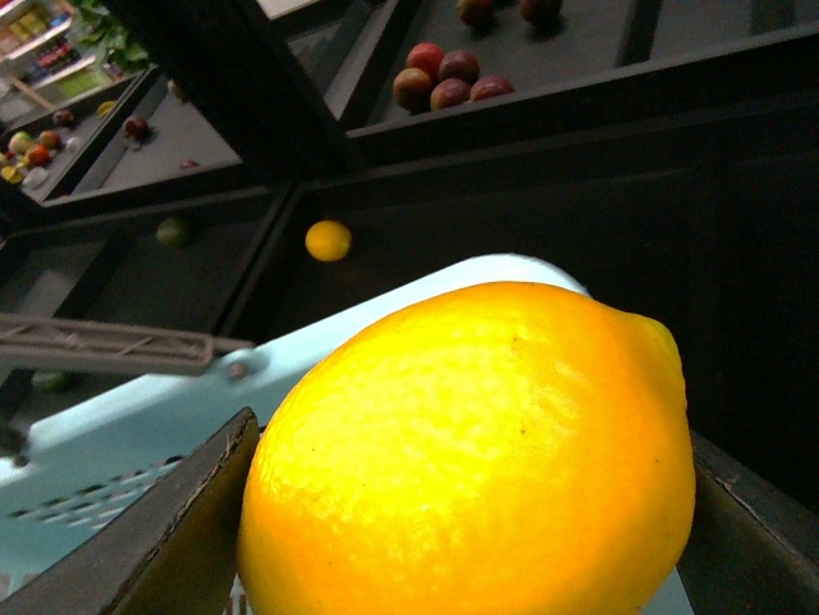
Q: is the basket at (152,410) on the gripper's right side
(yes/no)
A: no
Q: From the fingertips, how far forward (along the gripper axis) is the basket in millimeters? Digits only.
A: 75
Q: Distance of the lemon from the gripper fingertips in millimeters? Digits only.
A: 37
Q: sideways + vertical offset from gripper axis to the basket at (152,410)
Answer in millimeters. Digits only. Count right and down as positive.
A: (-108, 61)
